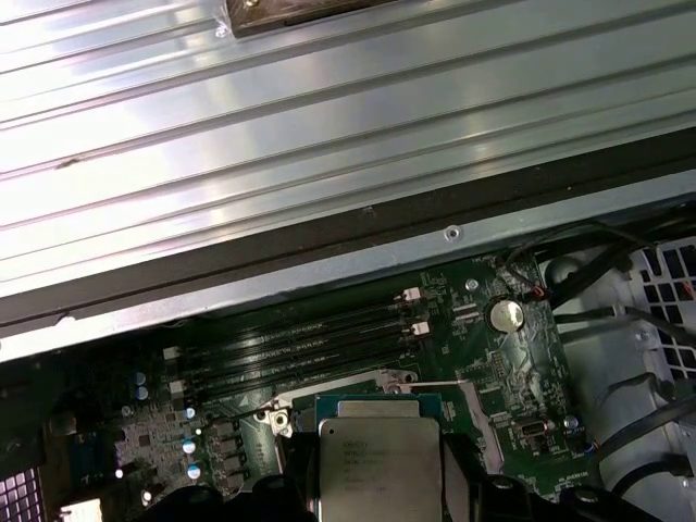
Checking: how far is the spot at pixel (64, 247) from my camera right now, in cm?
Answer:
30.3
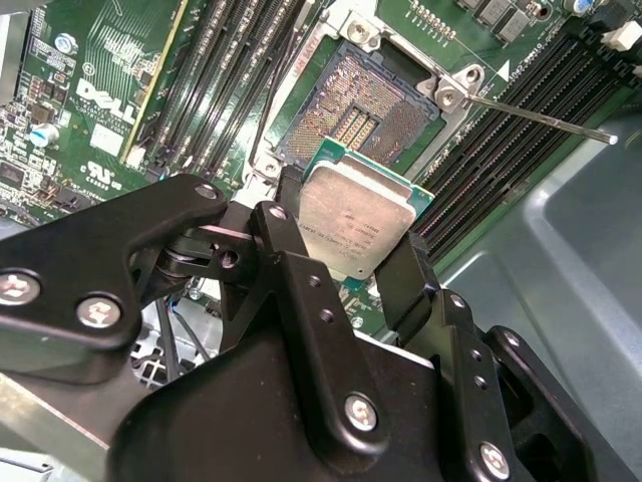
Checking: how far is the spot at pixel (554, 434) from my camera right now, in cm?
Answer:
9.1
